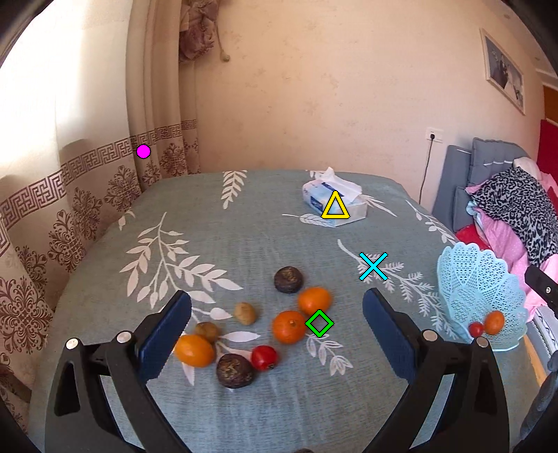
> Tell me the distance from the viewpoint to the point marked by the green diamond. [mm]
About 246mm
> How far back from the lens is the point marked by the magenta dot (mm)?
About 526mm
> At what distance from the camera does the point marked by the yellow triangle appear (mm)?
About 401mm
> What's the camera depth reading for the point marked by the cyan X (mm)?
About 327mm
